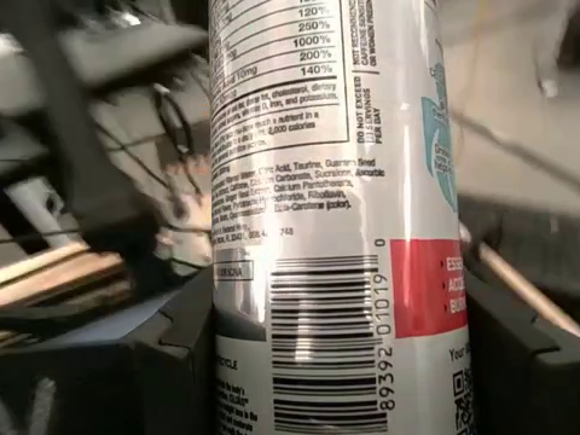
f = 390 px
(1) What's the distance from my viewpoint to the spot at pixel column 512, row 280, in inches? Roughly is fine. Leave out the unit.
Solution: 18
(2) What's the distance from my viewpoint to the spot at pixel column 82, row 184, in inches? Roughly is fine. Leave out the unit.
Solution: 17
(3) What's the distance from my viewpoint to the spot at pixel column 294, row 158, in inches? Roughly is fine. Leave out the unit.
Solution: 3
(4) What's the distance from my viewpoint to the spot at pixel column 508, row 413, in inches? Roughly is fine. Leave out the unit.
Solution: 3
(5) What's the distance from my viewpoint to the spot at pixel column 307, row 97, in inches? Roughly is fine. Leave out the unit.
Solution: 3
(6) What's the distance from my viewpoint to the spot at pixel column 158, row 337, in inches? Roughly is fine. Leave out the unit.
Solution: 3
